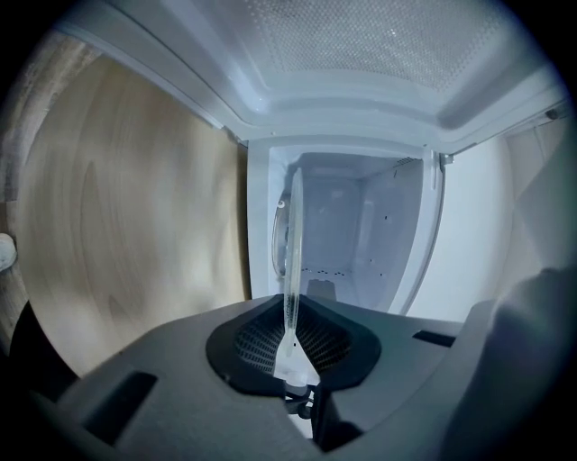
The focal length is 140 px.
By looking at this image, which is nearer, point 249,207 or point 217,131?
point 217,131

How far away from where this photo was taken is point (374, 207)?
28.7cm

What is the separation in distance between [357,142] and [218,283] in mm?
220

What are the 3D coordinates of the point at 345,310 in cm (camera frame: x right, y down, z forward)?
(3.5, 5.1, 7.4)

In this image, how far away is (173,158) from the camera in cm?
7.9

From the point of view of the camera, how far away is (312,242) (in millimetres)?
423

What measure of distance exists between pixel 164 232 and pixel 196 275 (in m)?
0.055

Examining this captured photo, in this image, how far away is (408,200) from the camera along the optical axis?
141mm

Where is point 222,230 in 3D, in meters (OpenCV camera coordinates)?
(-0.079, 0.002, 0.151)

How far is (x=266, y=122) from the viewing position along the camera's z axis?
3.95 inches

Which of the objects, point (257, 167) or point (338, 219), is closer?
point (257, 167)

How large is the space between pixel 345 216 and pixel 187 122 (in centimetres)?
39.5

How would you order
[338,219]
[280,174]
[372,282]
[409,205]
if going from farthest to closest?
1. [338,219]
2. [372,282]
3. [280,174]
4. [409,205]

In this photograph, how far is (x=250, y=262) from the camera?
181mm

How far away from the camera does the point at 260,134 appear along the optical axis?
0.395 ft

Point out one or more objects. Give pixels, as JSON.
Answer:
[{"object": "clear glass turntable plate", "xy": [294, 261]}]

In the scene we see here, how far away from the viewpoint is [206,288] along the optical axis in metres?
0.128
